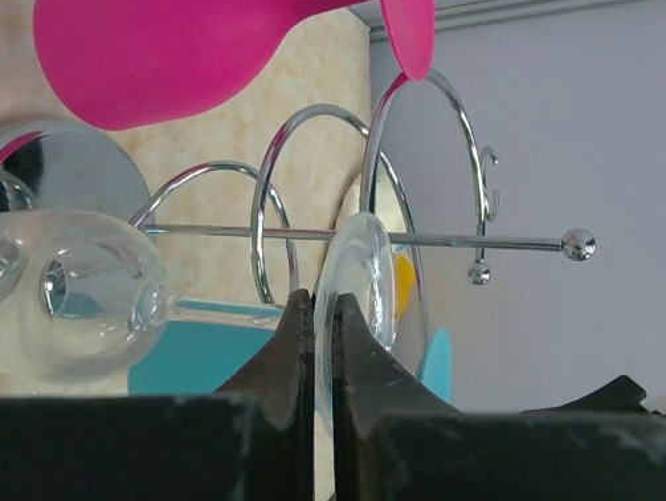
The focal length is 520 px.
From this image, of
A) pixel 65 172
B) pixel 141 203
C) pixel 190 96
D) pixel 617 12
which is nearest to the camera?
pixel 190 96

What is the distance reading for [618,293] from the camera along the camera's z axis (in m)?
0.774

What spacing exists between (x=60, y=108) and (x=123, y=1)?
0.150 meters

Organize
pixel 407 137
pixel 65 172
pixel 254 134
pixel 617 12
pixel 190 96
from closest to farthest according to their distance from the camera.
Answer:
pixel 190 96, pixel 65 172, pixel 254 134, pixel 617 12, pixel 407 137

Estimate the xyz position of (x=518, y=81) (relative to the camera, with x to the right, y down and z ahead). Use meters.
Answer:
(0.292, -0.266, 0.810)

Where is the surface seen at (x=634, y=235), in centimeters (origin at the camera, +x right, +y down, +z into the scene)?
(44.3, -2.2, 76.0)

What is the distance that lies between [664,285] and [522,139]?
0.295 m

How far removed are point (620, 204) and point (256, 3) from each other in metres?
0.719

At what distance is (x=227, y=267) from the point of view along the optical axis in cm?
49.6

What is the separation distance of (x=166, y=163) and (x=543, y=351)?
66.5cm

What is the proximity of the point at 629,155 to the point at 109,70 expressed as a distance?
29.69 inches

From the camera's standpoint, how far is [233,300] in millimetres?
507

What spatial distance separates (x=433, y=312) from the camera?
0.898m

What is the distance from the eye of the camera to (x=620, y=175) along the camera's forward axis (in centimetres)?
76.2

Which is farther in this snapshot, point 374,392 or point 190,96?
point 190,96

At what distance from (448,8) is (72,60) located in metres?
0.730

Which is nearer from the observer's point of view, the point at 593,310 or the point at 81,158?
the point at 81,158

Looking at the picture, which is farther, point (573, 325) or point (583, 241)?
point (573, 325)

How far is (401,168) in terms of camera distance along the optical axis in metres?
0.902

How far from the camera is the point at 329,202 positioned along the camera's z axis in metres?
0.703

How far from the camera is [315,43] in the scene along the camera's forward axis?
661 mm

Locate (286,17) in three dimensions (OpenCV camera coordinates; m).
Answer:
(-0.020, -0.099, 0.217)

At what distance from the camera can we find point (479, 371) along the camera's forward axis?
2.860 ft
